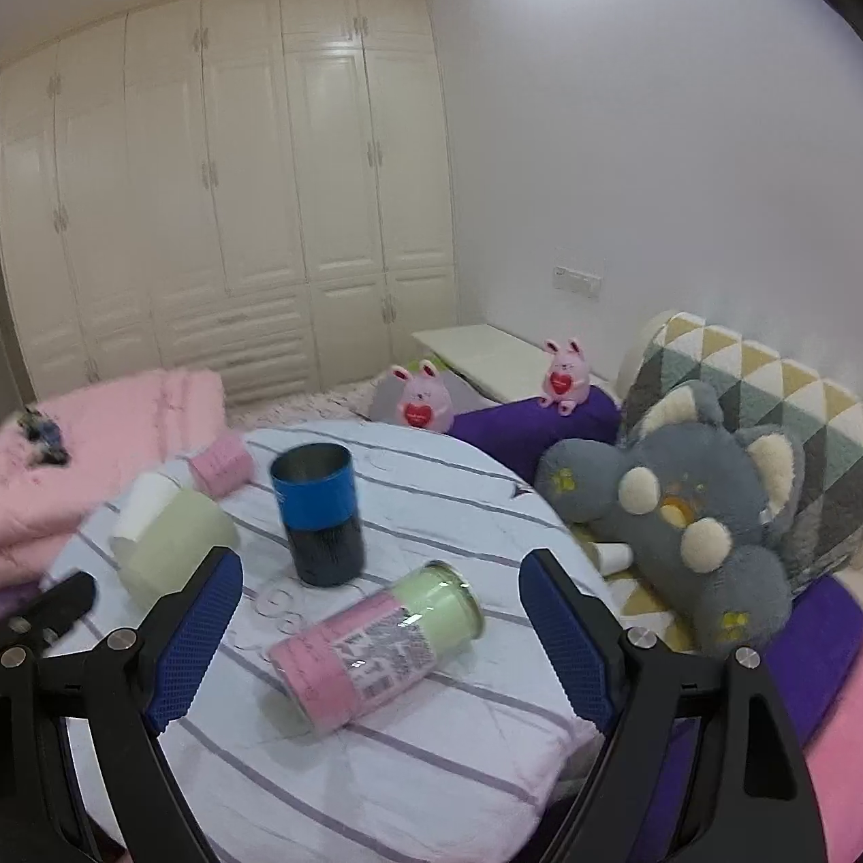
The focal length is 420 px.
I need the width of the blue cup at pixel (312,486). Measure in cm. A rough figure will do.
About 6 cm.
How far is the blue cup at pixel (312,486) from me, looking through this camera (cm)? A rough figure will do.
About 29 cm.
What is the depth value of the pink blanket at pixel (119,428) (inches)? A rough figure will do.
About 42 in.
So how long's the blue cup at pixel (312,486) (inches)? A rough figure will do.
About 5 in.
